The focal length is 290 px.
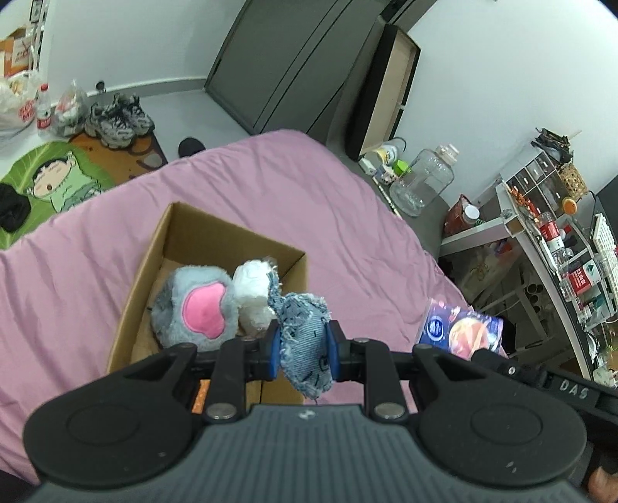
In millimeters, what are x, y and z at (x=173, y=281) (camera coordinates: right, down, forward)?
(-119, 22, 238)

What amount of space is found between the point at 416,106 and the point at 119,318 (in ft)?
3.622

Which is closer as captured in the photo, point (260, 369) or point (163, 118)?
point (260, 369)

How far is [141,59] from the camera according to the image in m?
0.911

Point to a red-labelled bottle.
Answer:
(43, 110)

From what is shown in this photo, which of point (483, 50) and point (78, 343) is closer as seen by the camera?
point (78, 343)

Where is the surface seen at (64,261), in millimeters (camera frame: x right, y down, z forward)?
(-271, 4, 238)

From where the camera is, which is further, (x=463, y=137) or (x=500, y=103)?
(x=463, y=137)

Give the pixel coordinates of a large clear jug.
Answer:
[423,182]

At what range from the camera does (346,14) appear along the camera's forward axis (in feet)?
2.782

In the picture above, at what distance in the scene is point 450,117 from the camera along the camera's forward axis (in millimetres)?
869

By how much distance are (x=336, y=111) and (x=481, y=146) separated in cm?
59.4

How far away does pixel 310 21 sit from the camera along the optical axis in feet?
3.074

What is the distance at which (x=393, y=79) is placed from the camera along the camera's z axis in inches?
30.45

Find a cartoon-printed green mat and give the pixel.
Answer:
(58, 182)

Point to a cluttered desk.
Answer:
(514, 224)

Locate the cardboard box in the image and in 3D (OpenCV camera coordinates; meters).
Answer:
(216, 248), at (-0.097, -0.010, 0.302)

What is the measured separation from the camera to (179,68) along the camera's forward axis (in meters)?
1.136

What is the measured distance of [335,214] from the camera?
52.5 centimetres

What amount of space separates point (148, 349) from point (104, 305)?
6.9 centimetres

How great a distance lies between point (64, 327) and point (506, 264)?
1127 mm

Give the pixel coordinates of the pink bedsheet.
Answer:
(97, 252)

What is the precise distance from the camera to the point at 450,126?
0.883 metres
